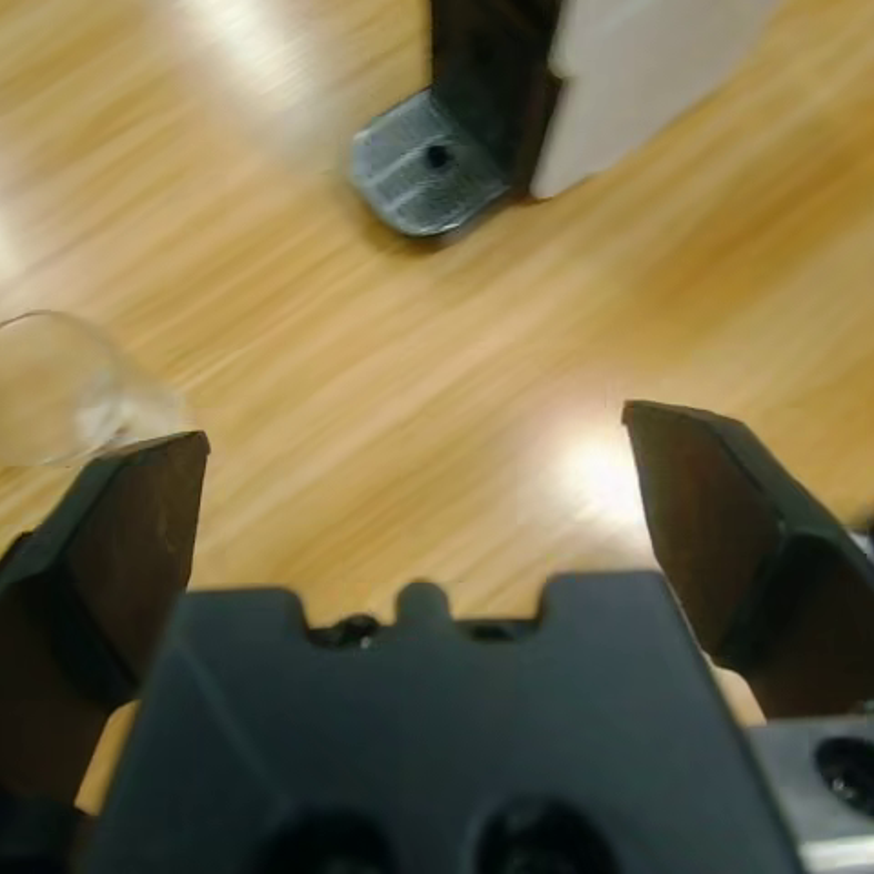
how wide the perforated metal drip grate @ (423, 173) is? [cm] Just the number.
7.4
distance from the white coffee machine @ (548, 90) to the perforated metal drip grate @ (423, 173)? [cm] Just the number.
9.0
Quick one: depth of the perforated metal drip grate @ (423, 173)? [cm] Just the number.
32.5
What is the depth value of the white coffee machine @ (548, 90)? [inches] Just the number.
10.1
